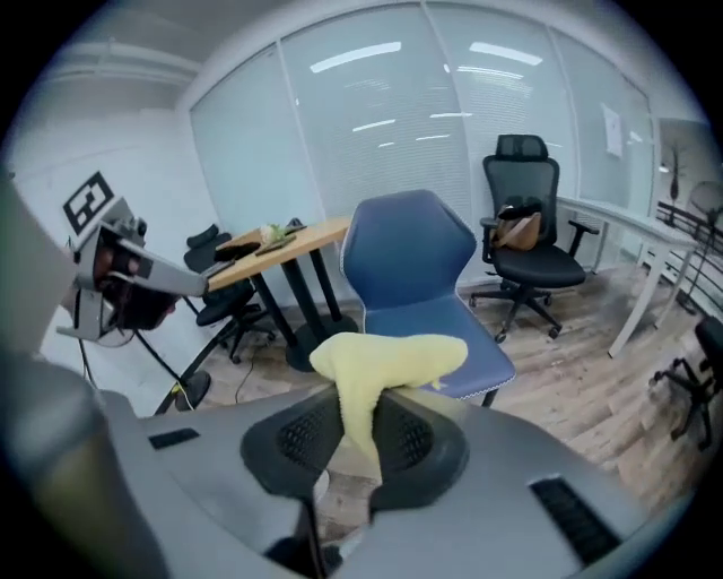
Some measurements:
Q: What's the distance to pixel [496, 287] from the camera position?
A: 47.8 inches
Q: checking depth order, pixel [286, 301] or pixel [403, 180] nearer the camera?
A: pixel [403, 180]
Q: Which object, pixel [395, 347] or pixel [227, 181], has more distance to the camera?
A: pixel [227, 181]
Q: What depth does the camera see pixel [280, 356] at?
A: 44.3 inches
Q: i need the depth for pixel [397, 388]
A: 3.6 inches
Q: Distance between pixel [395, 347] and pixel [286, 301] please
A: 71.7 inches
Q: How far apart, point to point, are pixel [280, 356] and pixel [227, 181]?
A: 60.9 inches
